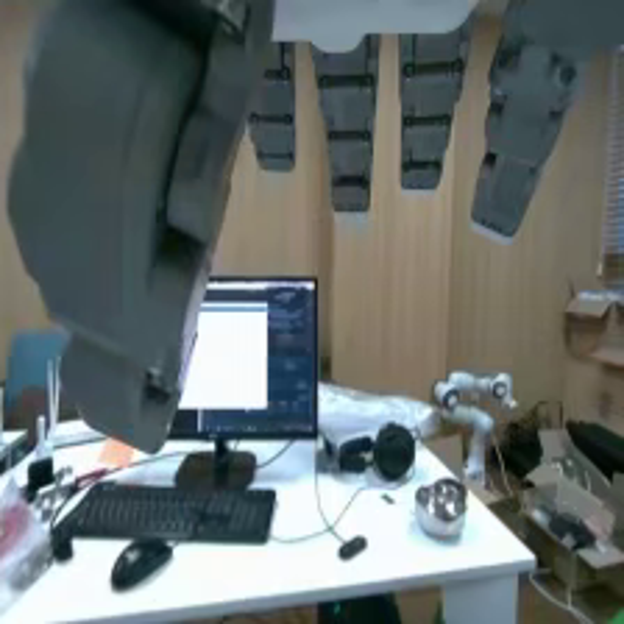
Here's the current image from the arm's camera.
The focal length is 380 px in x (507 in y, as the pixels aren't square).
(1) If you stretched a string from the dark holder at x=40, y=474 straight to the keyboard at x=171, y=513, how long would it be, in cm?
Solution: 38.2
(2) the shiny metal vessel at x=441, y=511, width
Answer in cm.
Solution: 10.4
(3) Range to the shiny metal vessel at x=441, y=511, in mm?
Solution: 812
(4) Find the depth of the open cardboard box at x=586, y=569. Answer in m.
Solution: 1.776
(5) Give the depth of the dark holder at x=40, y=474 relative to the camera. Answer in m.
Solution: 0.937
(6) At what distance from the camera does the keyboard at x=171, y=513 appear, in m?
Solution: 0.830
